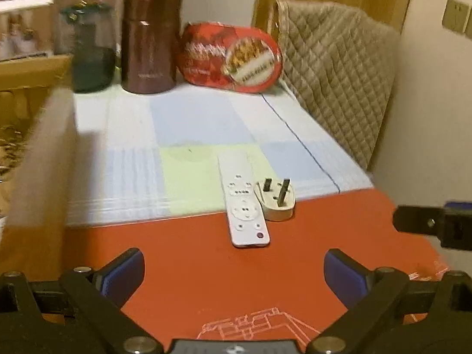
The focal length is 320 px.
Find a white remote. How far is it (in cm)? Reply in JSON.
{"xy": [247, 226], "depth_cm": 33.4}
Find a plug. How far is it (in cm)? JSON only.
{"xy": [276, 197], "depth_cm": 36.5}
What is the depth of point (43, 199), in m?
0.224
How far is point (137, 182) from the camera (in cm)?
37.8
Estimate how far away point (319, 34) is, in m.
0.703
